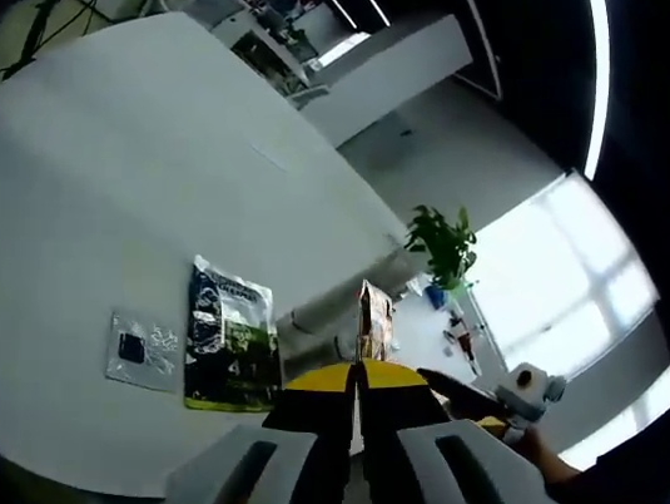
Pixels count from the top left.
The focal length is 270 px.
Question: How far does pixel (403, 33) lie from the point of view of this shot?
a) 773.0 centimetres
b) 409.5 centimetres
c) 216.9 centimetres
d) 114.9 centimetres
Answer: c) 216.9 centimetres

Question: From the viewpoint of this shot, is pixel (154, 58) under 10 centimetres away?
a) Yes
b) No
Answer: b) No

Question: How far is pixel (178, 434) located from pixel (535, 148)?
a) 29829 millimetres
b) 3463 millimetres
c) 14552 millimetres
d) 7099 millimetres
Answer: b) 3463 millimetres

